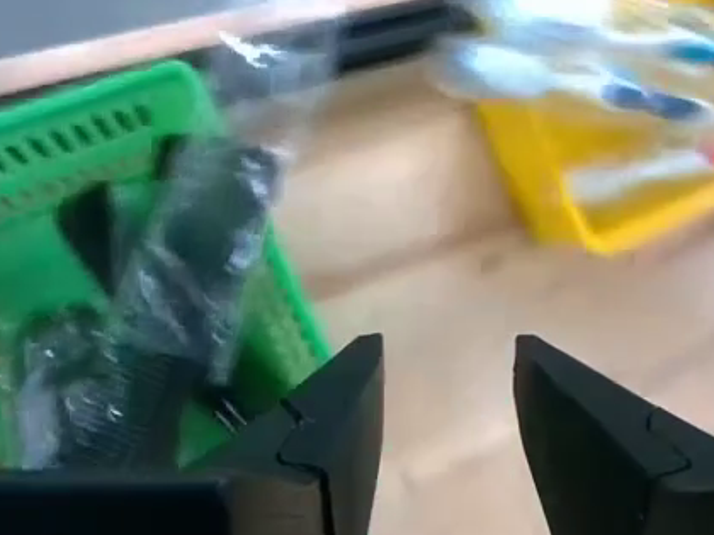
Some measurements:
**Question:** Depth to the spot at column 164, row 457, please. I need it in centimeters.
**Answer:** 18.4 cm

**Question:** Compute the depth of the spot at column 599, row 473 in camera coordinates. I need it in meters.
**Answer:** 0.067 m

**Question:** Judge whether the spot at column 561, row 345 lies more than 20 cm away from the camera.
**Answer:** yes

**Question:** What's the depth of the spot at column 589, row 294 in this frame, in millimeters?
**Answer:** 261 mm

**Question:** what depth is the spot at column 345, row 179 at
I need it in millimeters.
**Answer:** 251 mm

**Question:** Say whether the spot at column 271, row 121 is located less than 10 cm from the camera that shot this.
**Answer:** no

